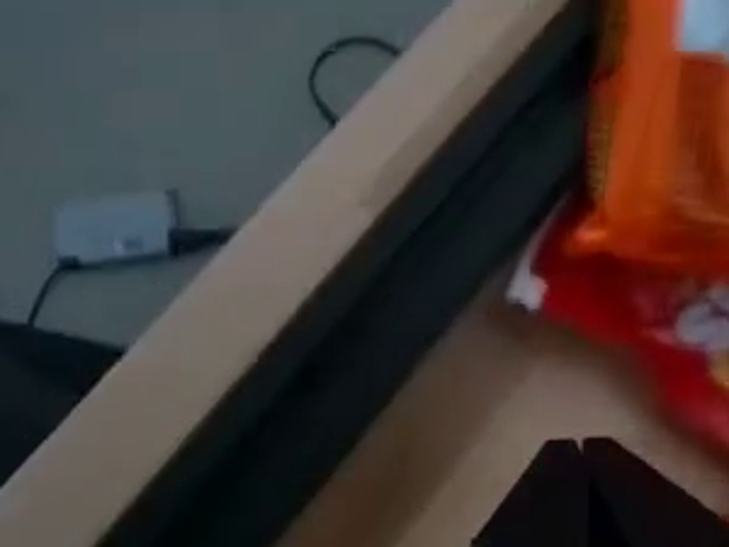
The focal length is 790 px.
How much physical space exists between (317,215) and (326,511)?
1.98 inches

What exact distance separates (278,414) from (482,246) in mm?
42

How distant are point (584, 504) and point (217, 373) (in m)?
0.07

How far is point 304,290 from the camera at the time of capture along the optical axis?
12.8 centimetres

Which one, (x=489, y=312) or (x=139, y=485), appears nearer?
(x=139, y=485)

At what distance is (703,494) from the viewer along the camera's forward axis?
0.432 ft

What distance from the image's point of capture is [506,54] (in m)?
0.14

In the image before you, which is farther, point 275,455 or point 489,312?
point 489,312

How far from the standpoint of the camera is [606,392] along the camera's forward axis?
138mm

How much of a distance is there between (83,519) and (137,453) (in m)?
0.01

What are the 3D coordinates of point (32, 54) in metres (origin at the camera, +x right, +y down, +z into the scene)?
(-0.389, -0.258, 1.041)

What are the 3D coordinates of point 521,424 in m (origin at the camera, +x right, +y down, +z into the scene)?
(0.028, 0.027, 0.137)

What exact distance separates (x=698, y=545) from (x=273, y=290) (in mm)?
80

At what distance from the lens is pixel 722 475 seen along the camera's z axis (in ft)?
0.43

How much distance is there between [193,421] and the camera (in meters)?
0.12

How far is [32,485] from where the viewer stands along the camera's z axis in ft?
0.42

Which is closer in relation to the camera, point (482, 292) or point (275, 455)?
point (275, 455)

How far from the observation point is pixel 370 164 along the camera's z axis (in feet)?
0.45

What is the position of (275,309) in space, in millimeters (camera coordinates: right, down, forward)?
(-13, 6, 128)

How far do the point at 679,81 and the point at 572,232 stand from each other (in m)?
0.03

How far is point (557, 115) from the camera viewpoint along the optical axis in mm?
136
